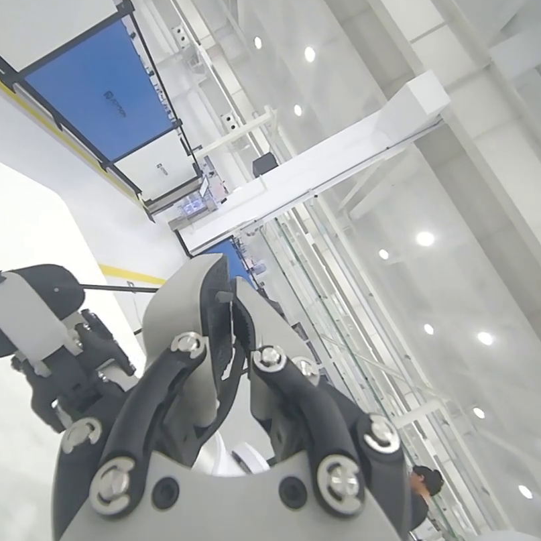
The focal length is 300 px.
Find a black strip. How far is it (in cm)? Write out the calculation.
Position in the image: (125, 6)
Edge pixels: (5, 80), (132, 4)
Apparent span = √((132 - 5)² + (80 - 4)²) = 148 px
Real span ≈ 90.8 cm
Distance from the camera = focal length · real span / apparent span = 300 · 90.8 / 148 = 184.1 cm
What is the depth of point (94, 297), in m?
0.60
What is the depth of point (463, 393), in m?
3.98
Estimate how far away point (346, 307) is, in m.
5.30
